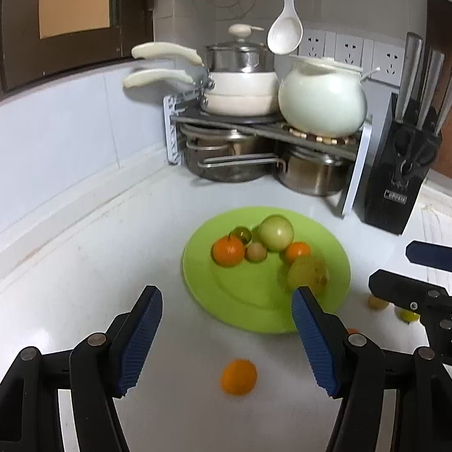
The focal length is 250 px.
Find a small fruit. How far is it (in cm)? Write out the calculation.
Location: (228, 251)
Opposite edges: (212, 255), (244, 248)
Span in pixels = sqrt((244 - 212)^2 + (255 - 248)^2) = 33 px
True span ≈ 4.2 cm
Distance from the camera = focal length * true span / span in pixels = 250 * 4.2 / 33 = 31.8 cm
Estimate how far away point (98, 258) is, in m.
0.343
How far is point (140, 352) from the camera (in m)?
0.083
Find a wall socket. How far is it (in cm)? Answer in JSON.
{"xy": [388, 56], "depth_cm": 35.6}
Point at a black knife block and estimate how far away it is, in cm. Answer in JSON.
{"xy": [404, 160], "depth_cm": 31.2}
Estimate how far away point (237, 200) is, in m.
0.463
